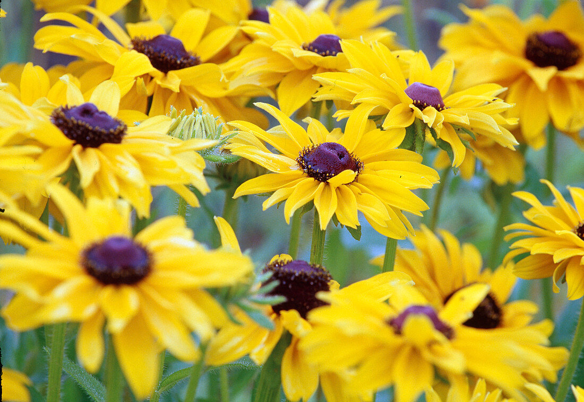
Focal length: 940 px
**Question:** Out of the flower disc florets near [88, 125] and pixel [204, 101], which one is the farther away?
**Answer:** pixel [204, 101]

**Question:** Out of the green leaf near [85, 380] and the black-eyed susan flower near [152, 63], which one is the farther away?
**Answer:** black-eyed susan flower

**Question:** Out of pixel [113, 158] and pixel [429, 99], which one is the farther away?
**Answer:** pixel [429, 99]

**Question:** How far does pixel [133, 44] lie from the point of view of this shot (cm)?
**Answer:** 38.8

